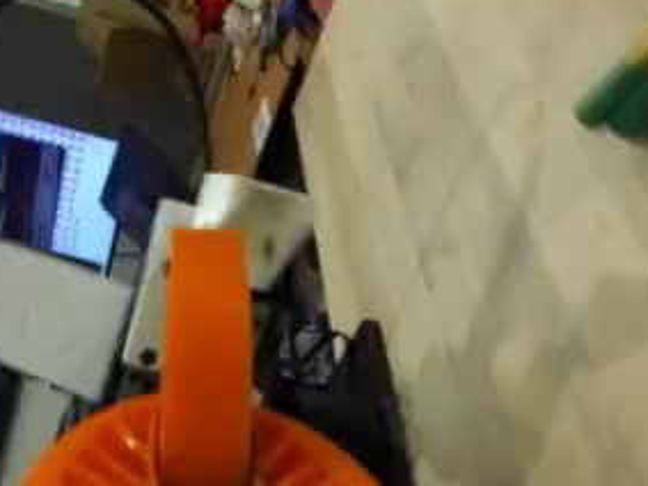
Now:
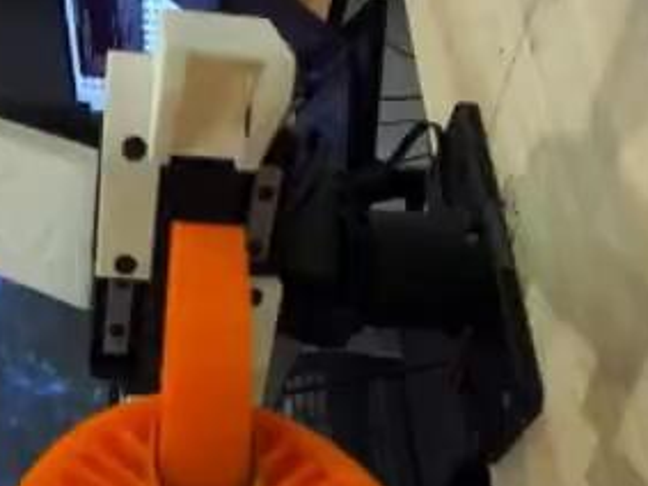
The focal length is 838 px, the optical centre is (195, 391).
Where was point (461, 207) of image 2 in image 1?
[362, 401]
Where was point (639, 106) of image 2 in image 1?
[509, 327]
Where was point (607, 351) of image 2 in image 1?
out of view
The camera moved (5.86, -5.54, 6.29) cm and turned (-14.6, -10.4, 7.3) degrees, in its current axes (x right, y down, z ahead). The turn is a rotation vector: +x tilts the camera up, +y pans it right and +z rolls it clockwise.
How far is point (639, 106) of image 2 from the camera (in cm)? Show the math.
In image 1: (509, 327)
Lens distortion: small
With the camera's turn undone = (509, 327) rotated by (14.6, 10.4, -7.3) degrees = (698, 28)
Parallax in y = 28 - 106 = -78 px
Pixels from centre = 28 - 391 = -363 px
Depth = (focal length * move down - pixels from centre * move ahead) / parallax = (838 * (-5.54) - (-363) * 6.29) / (-78) = (-4642.52 - (-2283.27)) / (-78) = -2359.25 / (-78) = 30.2 cm
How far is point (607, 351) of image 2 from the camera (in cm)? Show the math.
In image 1: out of view, so can't triangulate
Depth ≈ 32.4 cm
